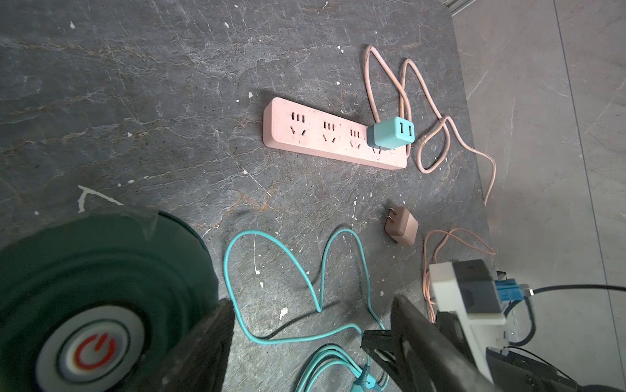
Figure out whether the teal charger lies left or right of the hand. right
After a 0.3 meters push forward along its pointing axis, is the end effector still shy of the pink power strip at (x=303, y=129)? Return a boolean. false
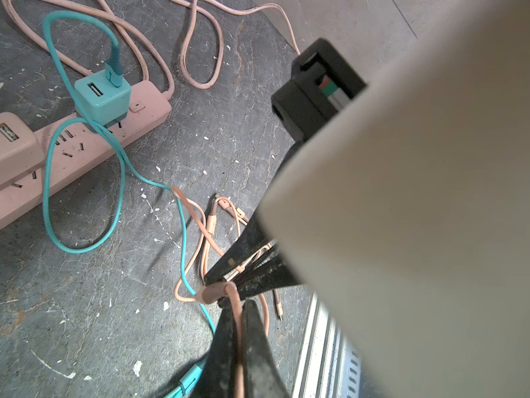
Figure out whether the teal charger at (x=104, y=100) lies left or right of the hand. left
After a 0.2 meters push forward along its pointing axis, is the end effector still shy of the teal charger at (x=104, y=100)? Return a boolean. false
